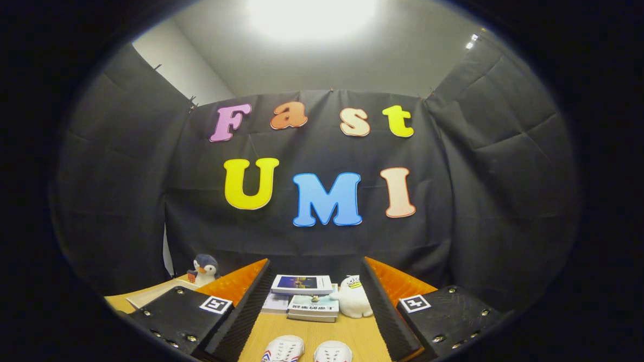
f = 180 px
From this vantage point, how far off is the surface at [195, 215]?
90.0 centimetres
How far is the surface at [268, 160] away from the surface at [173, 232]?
88.0 centimetres
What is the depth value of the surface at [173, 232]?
84.7 centimetres
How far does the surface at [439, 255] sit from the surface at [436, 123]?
99.8 centimetres
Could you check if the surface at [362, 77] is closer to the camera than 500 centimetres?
Yes
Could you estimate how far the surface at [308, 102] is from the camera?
112.1 centimetres
